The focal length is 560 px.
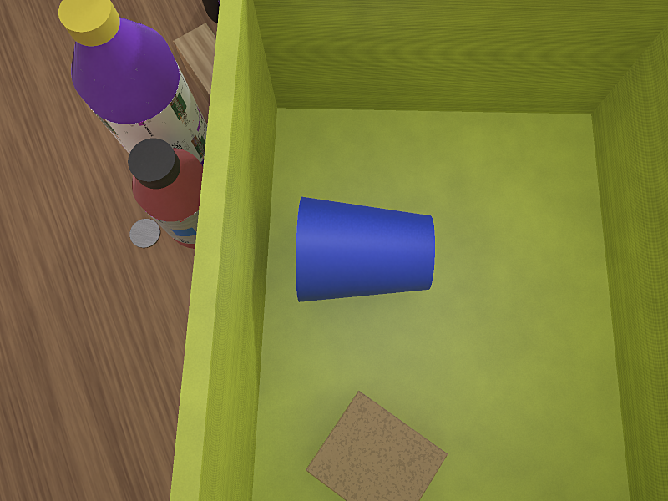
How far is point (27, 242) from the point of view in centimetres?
47.2

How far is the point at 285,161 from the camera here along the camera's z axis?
484mm

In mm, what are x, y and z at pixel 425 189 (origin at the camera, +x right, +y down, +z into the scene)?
(77, -51, 475)

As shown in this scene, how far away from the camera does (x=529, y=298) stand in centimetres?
44.9

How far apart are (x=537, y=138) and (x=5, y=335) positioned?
0.47 metres

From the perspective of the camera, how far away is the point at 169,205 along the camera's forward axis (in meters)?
0.38

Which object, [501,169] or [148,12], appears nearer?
[501,169]

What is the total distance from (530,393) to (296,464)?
0.607ft

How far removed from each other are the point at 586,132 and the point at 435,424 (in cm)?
27.9

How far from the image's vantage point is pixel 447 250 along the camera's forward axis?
460mm

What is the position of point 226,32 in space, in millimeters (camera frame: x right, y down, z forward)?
(-62, -125, 324)

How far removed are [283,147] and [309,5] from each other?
0.14 meters

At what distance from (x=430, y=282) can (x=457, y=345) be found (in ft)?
0.23

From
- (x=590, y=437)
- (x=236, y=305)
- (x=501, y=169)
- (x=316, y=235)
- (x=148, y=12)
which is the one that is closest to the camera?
(x=236, y=305)

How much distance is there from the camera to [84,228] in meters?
0.47

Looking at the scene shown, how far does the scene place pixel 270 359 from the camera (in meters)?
0.44

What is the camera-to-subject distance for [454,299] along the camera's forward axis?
0.45 meters

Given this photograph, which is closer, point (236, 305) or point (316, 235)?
point (236, 305)

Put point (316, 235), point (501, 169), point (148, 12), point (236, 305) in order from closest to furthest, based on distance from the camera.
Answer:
point (236, 305), point (316, 235), point (501, 169), point (148, 12)

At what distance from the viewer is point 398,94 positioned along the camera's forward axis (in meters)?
0.47

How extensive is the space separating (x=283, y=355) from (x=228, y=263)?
15.1cm

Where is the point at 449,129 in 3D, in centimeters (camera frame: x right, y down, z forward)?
(10.0, -10.5, 48.9)
